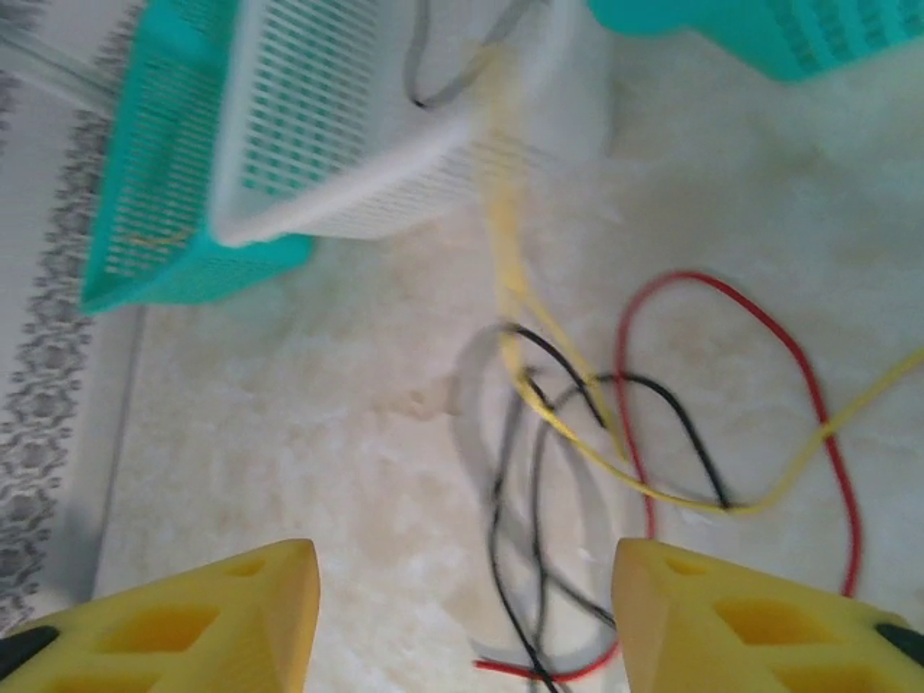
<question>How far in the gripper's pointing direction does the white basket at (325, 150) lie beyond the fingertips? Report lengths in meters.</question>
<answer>0.360 meters</answer>
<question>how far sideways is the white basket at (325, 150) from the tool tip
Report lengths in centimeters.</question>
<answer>left: 9.7 centimeters</answer>
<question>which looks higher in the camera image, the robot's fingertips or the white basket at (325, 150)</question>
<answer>the white basket at (325, 150)</answer>
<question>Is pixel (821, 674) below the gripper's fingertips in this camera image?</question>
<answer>yes</answer>
